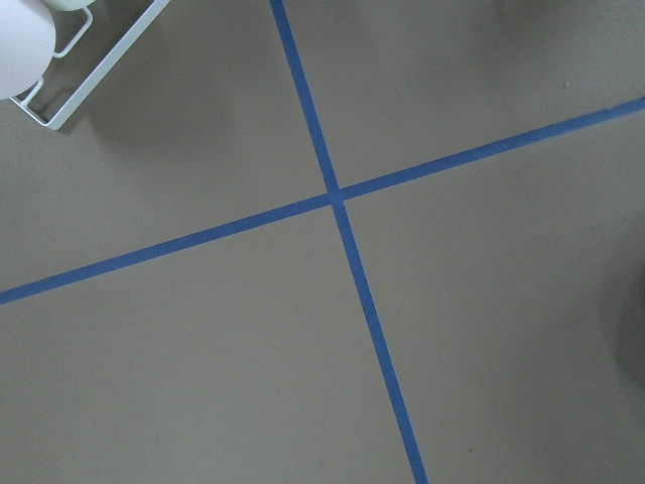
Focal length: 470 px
I'm checking: the point at (578, 459) further than 20 cm from the camera?
=> yes
Guess how far the point at (47, 464) is from the lens. Use centimeters.
=> The depth is 37.9 cm.
Estimate the distance that separates the point at (578, 459) and the point at (389, 349). Use centimeters.
=> About 17.6 cm apart.
Estimate depth: the point at (261, 231). Use centimeters.
=> Looks like 37.8 cm.
How far from the camera would you say the point at (569, 278) is, in centimeters?
=> Around 37.6 cm.
Estimate the real-world distance between the point at (261, 231) and the point at (552, 391). Use centimeters.
=> My estimate is 26.7 cm.
what is distance of the point at (389, 349) to the camera
Use centimeters.
=> 37.7 cm, roughly.
the depth at the point at (103, 381), in centimeters?
=> About 37.9 cm from the camera.
